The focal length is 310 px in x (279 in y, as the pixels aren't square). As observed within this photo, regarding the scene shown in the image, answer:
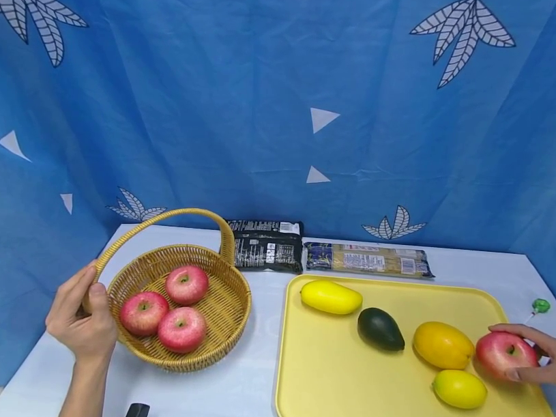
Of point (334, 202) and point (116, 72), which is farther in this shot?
point (334, 202)

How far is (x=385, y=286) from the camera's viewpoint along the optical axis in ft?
2.028

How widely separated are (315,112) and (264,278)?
39.4cm

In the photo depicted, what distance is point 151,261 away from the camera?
648 mm

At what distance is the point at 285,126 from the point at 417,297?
449mm

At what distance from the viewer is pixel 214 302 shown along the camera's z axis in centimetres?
62.8

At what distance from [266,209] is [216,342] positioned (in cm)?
34.4

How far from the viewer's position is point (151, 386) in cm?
51.3

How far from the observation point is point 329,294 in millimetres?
598

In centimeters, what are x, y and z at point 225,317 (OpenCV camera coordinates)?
(-10.2, 23.4, 60.0)

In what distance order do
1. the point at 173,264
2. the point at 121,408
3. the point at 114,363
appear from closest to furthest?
1. the point at 121,408
2. the point at 114,363
3. the point at 173,264

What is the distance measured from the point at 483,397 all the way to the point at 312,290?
0.317 metres

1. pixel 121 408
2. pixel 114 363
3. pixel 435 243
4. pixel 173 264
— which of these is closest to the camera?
pixel 121 408

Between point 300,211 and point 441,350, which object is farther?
point 300,211

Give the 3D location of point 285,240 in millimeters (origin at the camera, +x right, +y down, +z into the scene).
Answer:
(17, 82, 722)

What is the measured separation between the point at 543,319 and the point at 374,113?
0.556 metres

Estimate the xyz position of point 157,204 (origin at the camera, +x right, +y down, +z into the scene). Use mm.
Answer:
(-287, -11, 751)

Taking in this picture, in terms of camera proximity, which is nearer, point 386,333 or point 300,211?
point 386,333

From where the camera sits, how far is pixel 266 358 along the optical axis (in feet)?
1.812

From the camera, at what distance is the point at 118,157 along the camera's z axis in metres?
0.662

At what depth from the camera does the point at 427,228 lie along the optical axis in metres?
0.742

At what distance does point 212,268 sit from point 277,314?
0.174 m

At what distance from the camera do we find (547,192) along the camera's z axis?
619 millimetres
